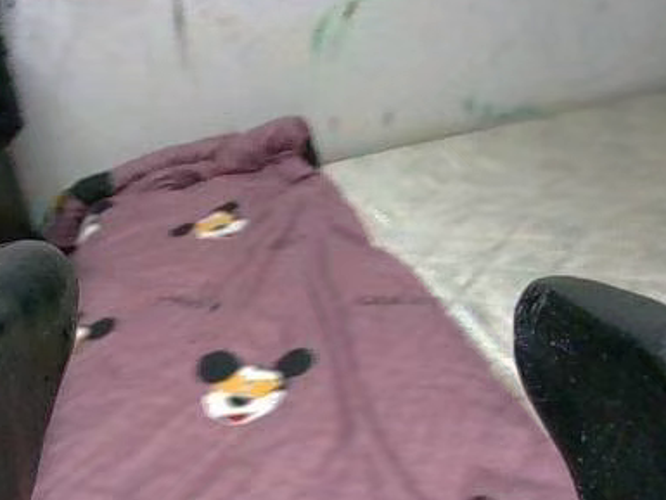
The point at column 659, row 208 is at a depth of 1.081 m.
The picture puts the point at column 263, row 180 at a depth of 1.334 m.
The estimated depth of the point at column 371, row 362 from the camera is 0.762 m.
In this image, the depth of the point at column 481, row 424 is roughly 0.636 m.
